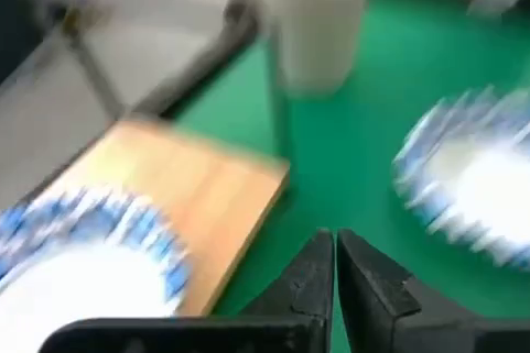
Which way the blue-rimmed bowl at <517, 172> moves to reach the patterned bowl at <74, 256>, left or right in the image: left.
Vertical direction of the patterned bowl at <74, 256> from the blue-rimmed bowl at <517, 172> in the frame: down
